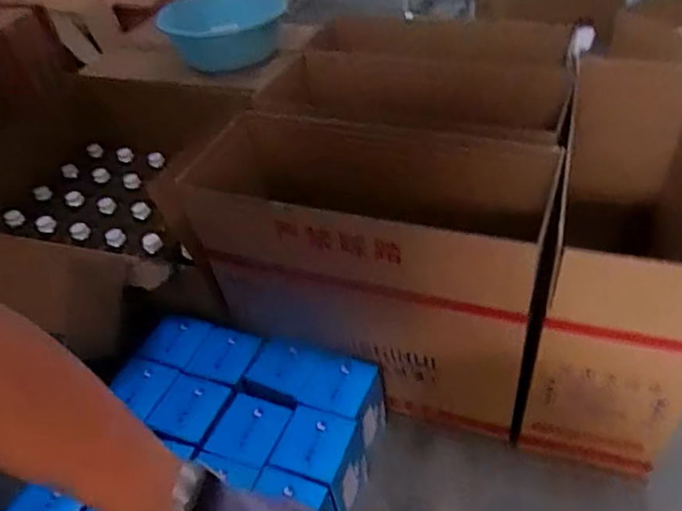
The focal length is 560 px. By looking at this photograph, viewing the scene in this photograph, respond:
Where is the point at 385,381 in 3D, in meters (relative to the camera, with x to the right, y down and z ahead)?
(0.105, 0.298, 1.308)

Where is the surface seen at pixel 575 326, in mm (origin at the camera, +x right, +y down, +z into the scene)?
(424, 129, 978)

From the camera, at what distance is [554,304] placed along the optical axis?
38.01 inches

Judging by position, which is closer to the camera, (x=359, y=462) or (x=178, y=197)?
(x=359, y=462)

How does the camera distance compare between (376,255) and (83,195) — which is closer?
(376,255)

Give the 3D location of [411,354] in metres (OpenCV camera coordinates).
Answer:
(0.156, 0.218, 1.213)

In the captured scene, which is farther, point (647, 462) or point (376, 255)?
point (647, 462)

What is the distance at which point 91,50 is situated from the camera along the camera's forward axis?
2229 mm

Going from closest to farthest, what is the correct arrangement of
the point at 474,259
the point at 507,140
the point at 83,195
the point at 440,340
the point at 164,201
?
1. the point at 474,259
2. the point at 440,340
3. the point at 507,140
4. the point at 164,201
5. the point at 83,195

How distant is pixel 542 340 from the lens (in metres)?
1.027

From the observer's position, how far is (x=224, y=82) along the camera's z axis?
5.183 feet

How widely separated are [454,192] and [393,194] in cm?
17.6

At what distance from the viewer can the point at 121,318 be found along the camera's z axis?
1.423 meters

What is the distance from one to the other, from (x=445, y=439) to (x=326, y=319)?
18.27 inches

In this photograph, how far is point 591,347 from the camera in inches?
39.11

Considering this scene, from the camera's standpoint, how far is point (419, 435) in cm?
141.4

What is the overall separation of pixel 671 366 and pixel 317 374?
710 millimetres

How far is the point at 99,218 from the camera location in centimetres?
162.5

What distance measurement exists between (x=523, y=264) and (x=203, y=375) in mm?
774

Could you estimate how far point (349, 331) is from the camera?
122.6cm

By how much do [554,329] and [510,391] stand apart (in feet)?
0.779

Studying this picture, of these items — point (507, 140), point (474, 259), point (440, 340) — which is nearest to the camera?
point (474, 259)

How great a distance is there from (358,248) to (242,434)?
0.460 meters
